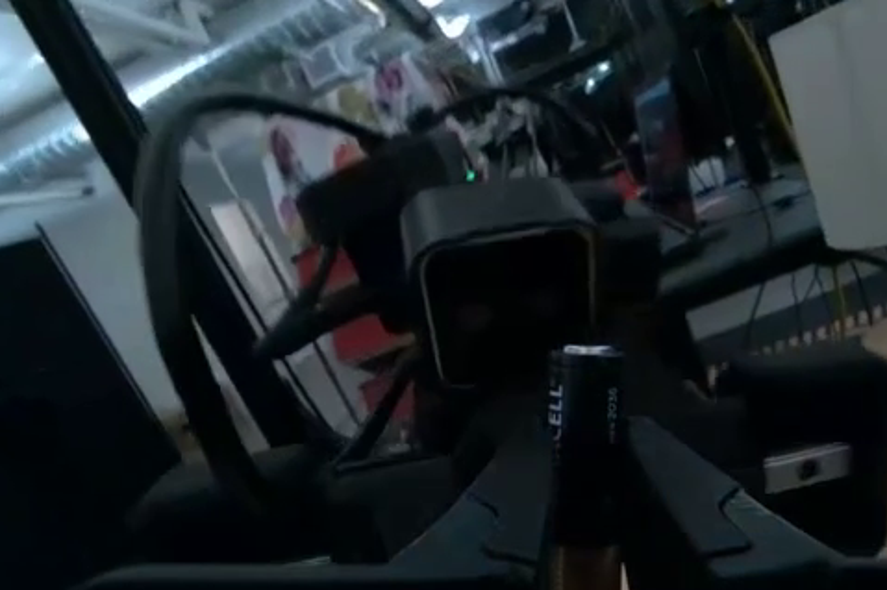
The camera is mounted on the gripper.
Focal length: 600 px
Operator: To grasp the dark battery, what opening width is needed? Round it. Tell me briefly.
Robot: Looks like 0.01 metres.
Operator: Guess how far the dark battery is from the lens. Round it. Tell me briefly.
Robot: 0.09 metres or so.
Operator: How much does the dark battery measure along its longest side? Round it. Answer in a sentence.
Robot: I'd guess 0.03 metres.
